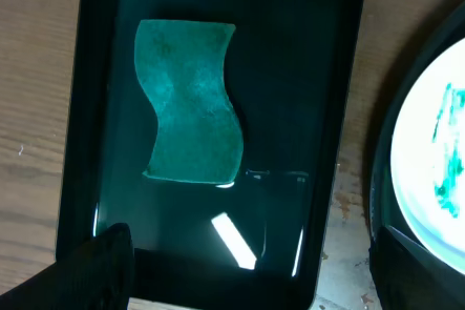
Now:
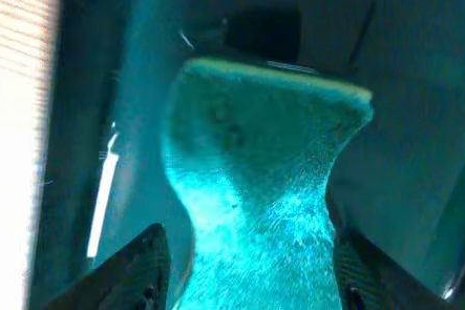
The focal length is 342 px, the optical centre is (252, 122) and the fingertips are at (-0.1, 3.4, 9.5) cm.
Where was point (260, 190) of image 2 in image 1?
[182, 75]
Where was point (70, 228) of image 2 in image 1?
[91, 120]
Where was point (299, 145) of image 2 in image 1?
[198, 50]
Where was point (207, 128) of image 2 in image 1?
[152, 48]
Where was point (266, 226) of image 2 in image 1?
[189, 98]
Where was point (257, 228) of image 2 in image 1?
[185, 100]
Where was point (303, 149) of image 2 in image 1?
[201, 52]
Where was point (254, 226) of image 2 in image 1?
[183, 99]
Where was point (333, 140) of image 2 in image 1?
[214, 45]
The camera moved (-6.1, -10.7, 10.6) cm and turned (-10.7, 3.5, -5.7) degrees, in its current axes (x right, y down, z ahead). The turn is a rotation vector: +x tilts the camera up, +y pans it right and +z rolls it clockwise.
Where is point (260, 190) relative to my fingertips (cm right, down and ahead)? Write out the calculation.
Match in image 1: (182, 75)
Lens distortion: small
Without the rotation = (182, 75) rotated by (10.7, -3.5, 5.7) degrees = (165, -2)
Shift in y = -2 − 190 = -192 px
Pixels from centre = -2 − 122 = -124 px
Depth = (focal length × move down − pixels from centre × move ahead) / shift = (342 × (-10.7) − (-124) × 10.6) / (-192) = (-3659.4 − (-1314.4)) / (-192) = -2345 / (-192) = 12.2 cm
Right of the camera = (x − centre x) × depth / focal length = (260 − 252) × 12.2 / 342 = 0.3 cm
Down from the camera = (y − centre y) × depth / focal length = (190 − 122) × 12.2 / 342 = 2.4 cm
Offset = (right, down, depth) − fingertips = (0.3, 2.4, 12.2) − (-0.1, 3.4, 9.5) = (0.4, -1.0, 2.7) cm
Is that point where the fingertips would close? no
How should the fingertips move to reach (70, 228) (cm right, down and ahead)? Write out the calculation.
Match in image 1: (91, 120)
Lens distortion: small
Without the rotation = (91, 120) rotated by (10.7, -3.5, 5.7) degrees = (65, 36)
Shift in y = 36 − 228 = -192 px
Pixels from centre = 36 − 122 = -86 px
Depth = (focal length × move down − pixels from centre × move ahead) / shift = (342 × (-10.7) − (-86) × 10.6) / (-192) = (-3659.4 − (-911.6)) / (-192) = -2747.8 / (-192) = 14.3 cm
Right of the camera = (x − centre x) × depth / focal length = (70 − 252) × 14.3 / 342 = -7.6 cm
Down from the camera = (y − centre y) × depth / focal length = (228 − 122) × 14.3 / 342 = 4.4 cm
Offset = (right, down, depth) − fingertips = (-7.6, 4.4, 14.3) − (-0.1, 3.4, 9.5) = (-7.5, 1.0, 4.8) cm
Is that point where the fingertips would close? no
